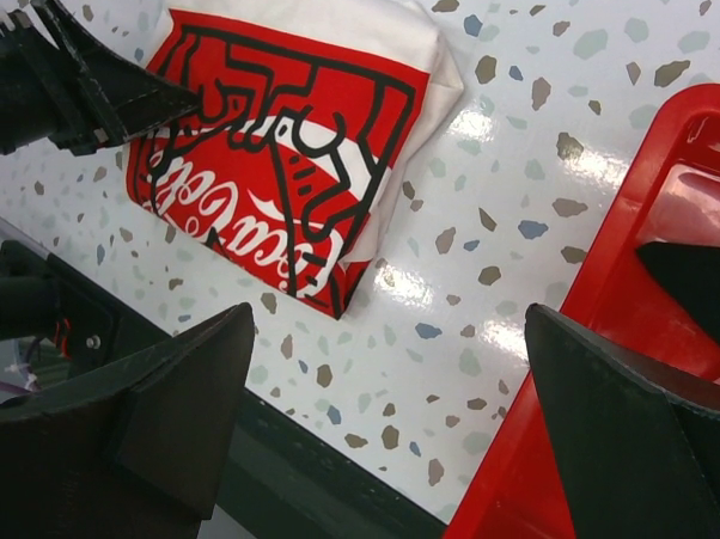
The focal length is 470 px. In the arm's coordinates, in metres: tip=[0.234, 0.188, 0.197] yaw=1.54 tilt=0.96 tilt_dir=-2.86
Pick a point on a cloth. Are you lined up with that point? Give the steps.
Cloth: pixel (323, 81)
Spot straight below the gripper: (501, 291)
Error right in the picture ≈ -0.117 m
Error up in the picture ≈ 0.148 m
Picture right, in the arm's axes = (cos(yaw), sin(yaw)) = (cos(1.54), sin(1.54)) = (0.031, 1.000)
Picture up, in the arm's axes = (-sin(yaw), cos(yaw)) = (-1.000, 0.031)
Move = error right × picture right + error up × picture up = -0.117 × (0.031, 1.000) + 0.148 × (-1.000, 0.031) = (-0.152, -0.112) m
Target = tip + move = (0.234, 0.188) + (-0.152, -0.112) = (0.082, 0.076) m
Length of the move = √((-0.152)² + (-0.112)²) = 0.189 m
Lined up (within 0.02 m)? 0.189 ≥ 0.02, so no
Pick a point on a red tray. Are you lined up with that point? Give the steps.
Red tray: pixel (691, 189)
Spot straight below the gripper: (501, 291)
Error right in the picture ≈ 0.111 m
Error up in the picture ≈ 0.061 m
Picture right, in the arm's axes = (cos(yaw), sin(yaw)) = (cos(1.54), sin(1.54)) = (0.031, 1.000)
Picture up, in the arm's axes = (-sin(yaw), cos(yaw)) = (-1.000, 0.031)
Move = error right × picture right + error up × picture up = 0.111 × (0.031, 1.000) + 0.061 × (-1.000, 0.031) = (-0.058, 0.113) m
Target = tip + move = (0.234, 0.188) + (-0.058, 0.113) = (0.176, 0.301) m
Length of the move = √((-0.058)² + 0.113²) = 0.127 m
Lined up (within 0.02 m)? 0.127 ≥ 0.02, so no
